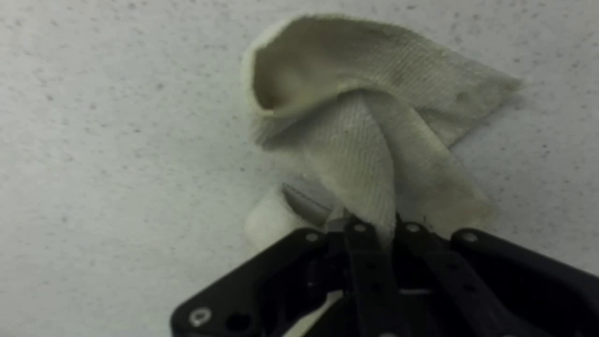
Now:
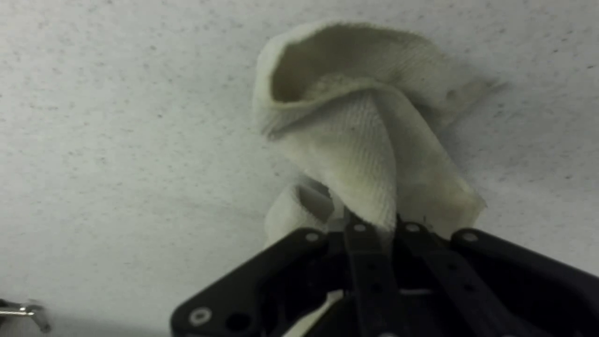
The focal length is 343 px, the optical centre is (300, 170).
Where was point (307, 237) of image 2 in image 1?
on the gripper
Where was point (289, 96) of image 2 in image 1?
moved
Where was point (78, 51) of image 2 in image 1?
out of view
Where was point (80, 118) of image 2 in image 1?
out of view
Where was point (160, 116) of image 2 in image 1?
out of view
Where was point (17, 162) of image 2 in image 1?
out of view
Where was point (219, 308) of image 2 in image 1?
on the gripper
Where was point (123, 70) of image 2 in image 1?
out of view
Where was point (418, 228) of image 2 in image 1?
on the gripper
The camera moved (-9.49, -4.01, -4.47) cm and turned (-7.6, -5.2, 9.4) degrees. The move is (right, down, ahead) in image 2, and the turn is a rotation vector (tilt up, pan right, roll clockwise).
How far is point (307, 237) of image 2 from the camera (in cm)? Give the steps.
In image 1: it moves with the camera, so can't triangulate
Depth by eye: about 11.9 cm
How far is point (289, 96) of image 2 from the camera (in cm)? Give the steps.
In image 1: it moved, so can't triangulate
Depth by eye: about 14.8 cm
